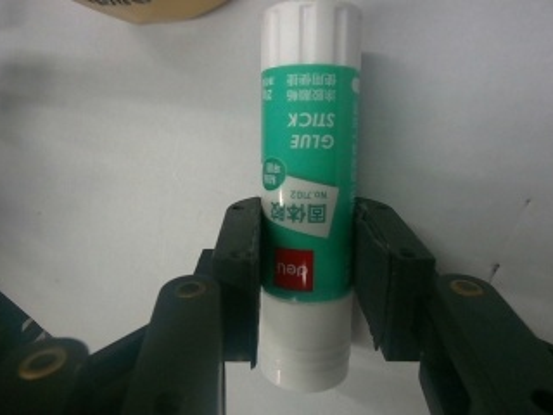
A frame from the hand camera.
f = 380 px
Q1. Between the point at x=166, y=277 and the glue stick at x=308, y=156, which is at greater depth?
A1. The point at x=166, y=277

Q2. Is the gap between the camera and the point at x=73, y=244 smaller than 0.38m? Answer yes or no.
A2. Yes

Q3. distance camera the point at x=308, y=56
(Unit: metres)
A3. About 0.072m

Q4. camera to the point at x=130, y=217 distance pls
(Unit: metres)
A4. About 0.169m

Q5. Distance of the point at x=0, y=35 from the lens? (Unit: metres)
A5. About 0.220m

